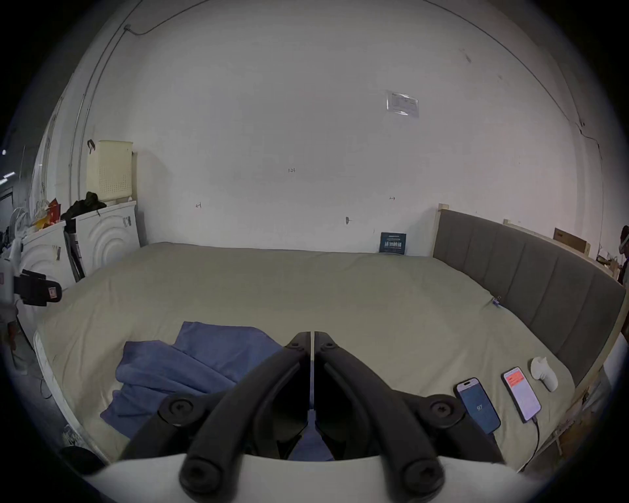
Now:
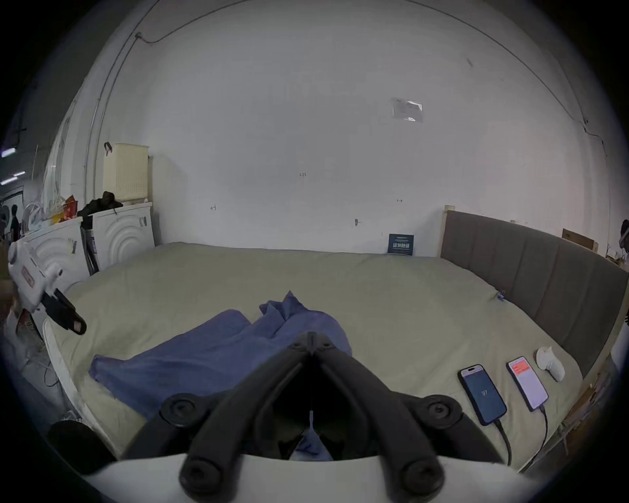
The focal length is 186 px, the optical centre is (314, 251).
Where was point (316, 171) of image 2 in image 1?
[306, 167]
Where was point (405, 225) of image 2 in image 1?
[398, 223]
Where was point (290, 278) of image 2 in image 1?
[281, 280]
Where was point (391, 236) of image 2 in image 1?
[383, 234]
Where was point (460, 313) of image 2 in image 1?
[455, 320]
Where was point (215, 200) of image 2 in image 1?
[201, 198]
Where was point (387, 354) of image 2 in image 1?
[383, 368]
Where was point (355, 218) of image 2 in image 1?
[346, 216]
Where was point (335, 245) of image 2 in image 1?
[326, 244]
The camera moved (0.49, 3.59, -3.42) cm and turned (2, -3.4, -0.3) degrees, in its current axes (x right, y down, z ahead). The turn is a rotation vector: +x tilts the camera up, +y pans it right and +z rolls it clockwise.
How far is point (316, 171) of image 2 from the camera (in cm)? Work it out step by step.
In image 1: (306, 167)
Lens distortion: small
With the camera's turn undone = (306, 167) rotated by (-2, 3.4, 0.3) degrees = (317, 175)
Parallax in y = 175 - 171 = 4 px, too small to triangulate
Depth ~ 104.9 cm
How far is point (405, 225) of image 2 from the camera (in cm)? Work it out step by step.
In image 1: (398, 223)
Lens distortion: too large to triangulate
Depth ~ 109.6 cm
